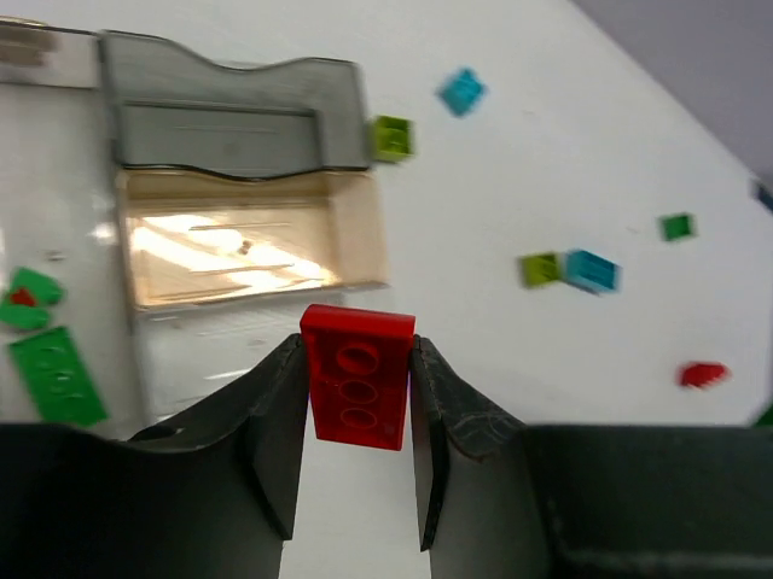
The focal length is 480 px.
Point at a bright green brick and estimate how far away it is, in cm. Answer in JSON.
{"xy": [393, 133], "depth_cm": 39.7}
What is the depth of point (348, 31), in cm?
40.3
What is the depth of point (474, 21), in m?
0.471
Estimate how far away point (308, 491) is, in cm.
36.5
